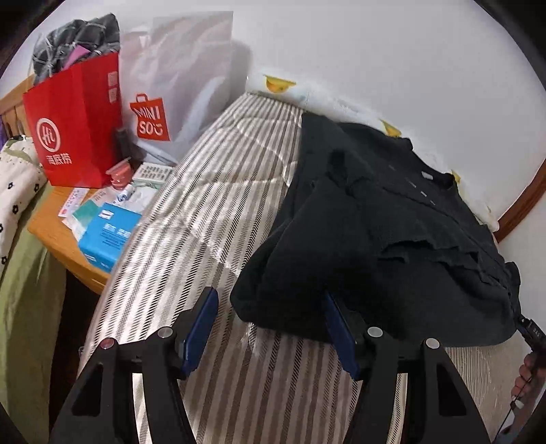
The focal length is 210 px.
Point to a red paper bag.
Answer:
[75,126]

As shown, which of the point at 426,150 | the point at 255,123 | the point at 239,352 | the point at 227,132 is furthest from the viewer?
the point at 426,150

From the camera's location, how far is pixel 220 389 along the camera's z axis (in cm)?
9.0

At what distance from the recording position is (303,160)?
0.19 meters

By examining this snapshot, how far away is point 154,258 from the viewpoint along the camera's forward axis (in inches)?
4.81

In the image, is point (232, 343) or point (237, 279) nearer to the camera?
point (232, 343)

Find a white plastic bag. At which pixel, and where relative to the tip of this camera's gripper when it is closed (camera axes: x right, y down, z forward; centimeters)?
[174,82], offset (-15.5, -28.5, 11.2)

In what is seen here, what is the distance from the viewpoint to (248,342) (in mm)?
110

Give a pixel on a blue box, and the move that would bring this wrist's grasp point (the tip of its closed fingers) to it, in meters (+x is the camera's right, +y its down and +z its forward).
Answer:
(108, 236), offset (-0.221, -0.036, 0.091)

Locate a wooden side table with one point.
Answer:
[58, 236]

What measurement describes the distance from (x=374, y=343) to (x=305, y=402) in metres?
0.07

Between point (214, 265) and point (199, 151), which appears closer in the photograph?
point (214, 265)

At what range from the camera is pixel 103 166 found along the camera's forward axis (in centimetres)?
29.5

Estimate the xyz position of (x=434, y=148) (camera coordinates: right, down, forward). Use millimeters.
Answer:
(401, -218, 359)

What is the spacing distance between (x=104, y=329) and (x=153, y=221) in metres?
0.09

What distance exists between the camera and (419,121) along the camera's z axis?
12.76 inches

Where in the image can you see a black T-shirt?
(382, 232)

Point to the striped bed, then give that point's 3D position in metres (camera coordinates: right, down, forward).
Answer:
(212, 211), at (-0.045, -0.019, 0.156)

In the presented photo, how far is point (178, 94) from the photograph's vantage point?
26.4 centimetres

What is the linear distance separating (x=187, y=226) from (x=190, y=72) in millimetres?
290

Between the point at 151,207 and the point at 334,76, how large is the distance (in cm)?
39.7

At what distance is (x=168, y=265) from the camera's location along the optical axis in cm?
12.3

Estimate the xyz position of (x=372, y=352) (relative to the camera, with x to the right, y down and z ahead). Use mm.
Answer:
(39, 44, 65)
